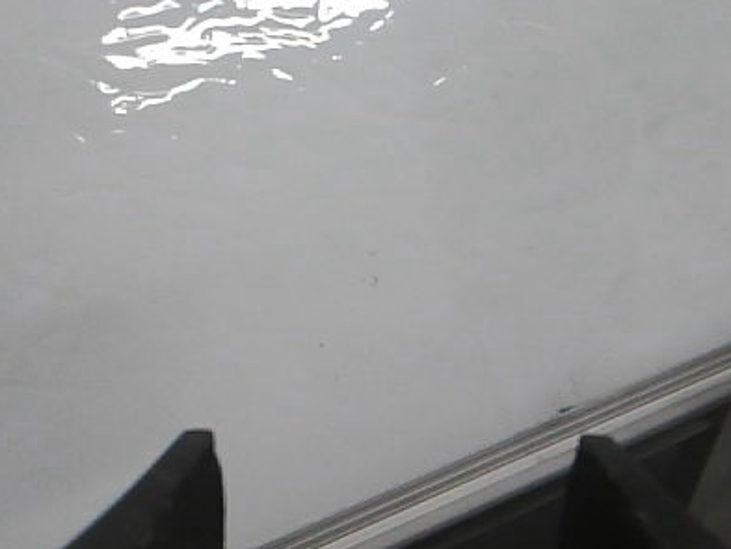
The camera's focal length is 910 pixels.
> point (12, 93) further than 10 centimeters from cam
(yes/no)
yes
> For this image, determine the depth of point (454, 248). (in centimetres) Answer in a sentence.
The range from the camera to point (454, 248) is 29.3 centimeters.
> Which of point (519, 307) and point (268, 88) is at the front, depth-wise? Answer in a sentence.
Of point (519, 307) and point (268, 88), the lower depth value goes to point (268, 88).
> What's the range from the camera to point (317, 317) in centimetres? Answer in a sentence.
Looking through the camera, point (317, 317) is about 28.4 centimeters away.
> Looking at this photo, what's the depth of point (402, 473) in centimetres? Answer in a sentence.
Along the camera's viewing axis, point (402, 473) is 30.8 centimeters out.
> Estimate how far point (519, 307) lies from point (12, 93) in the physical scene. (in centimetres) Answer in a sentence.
The estimated distance from point (519, 307) to point (12, 93) is 16.8 centimeters.
